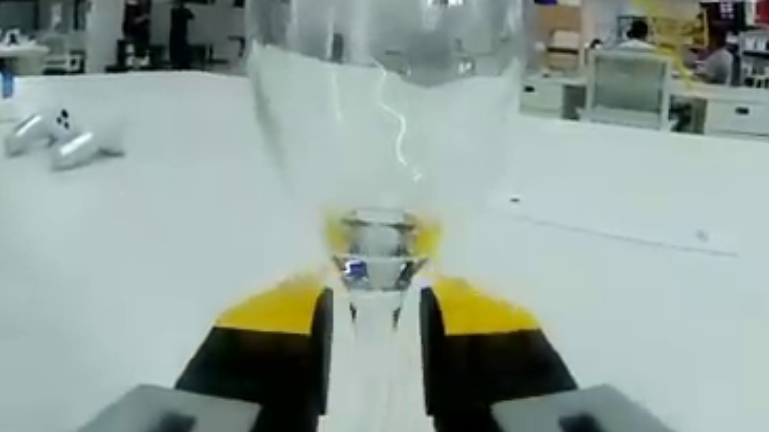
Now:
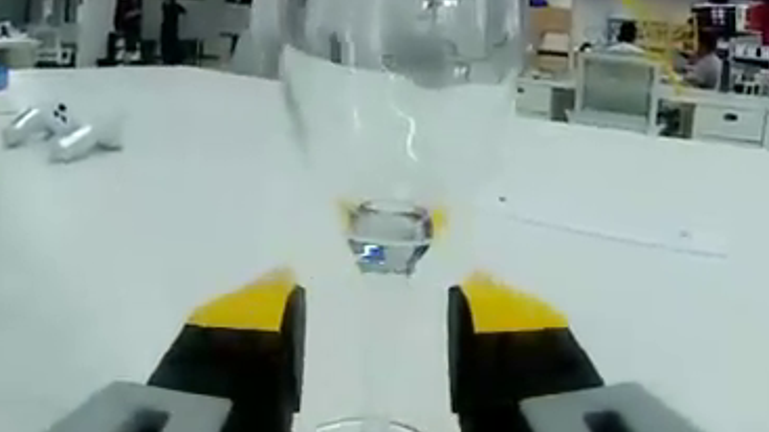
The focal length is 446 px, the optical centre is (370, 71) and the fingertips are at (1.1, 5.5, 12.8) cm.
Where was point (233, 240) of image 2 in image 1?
[236, 247]
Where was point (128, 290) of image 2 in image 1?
[129, 299]
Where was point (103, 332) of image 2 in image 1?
[110, 340]
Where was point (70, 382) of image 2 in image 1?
[77, 390]
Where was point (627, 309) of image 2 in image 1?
[638, 314]
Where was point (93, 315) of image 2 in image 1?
[93, 324]
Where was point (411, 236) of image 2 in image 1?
[400, 250]
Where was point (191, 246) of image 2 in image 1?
[193, 253]
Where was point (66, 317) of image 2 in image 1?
[65, 326]
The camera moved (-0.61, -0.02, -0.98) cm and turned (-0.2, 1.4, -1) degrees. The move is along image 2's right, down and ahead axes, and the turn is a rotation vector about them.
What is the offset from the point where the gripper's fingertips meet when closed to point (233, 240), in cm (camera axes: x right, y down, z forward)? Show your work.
Match in image 1: (236, 247)
Lens distortion: significant, but it mostly cancels in the depth
With the camera's turn undone = (236, 247) rotated by (0.2, -1.4, 1) degrees = (221, 244)
Parallax in x = 221 - 233 = -12 px
Pixels from centre = 221 - 370 = -149 px
Depth = (focal length · move right - pixels from centre · move ahead) / parallax = (446 · (-0.61) - (-149) · (-0.98)) / (-12) = (-272.06 - 146.02) / (-12) = -418.08 / (-12) = 34.8 cm
Right of the camera ≈ -11.7 cm
Down from the camera ≈ 14.4 cm
Offset = (right, down, depth) - fingertips = (-11.7, 14.4, 34.8) - (1.1, 5.5, 12.8) = (-12.8, 8.9, 22.0) cm
Between the fingers? no
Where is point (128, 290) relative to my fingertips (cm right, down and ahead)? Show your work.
Match in image 1: (129, 299)
Lens distortion: too large to triangulate
Estimated depth ≈ 23.9 cm
Right of the camera ≈ -16.1 cm
Down from the camera ≈ 14.6 cm
Offset = (right, down, depth) - fingertips = (-16.1, 14.6, 23.9) - (1.1, 5.5, 12.8) = (-17.2, 9.1, 11.1) cm
Between the fingers? no
